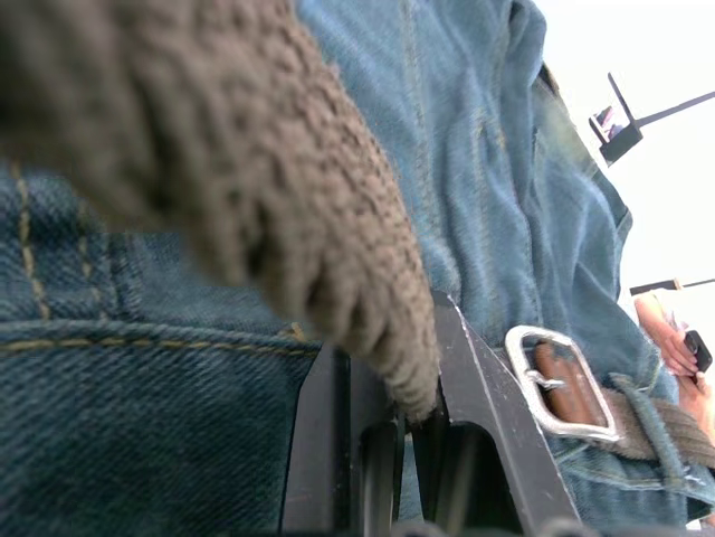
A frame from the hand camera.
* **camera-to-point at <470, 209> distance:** 16.2cm
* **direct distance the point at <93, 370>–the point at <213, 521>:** 3.2cm
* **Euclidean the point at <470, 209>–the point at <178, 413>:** 12.3cm
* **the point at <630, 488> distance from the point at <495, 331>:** 7.1cm
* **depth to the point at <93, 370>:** 6.5cm
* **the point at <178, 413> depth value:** 7.2cm
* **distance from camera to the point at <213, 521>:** 7.2cm
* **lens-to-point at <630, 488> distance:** 14.4cm
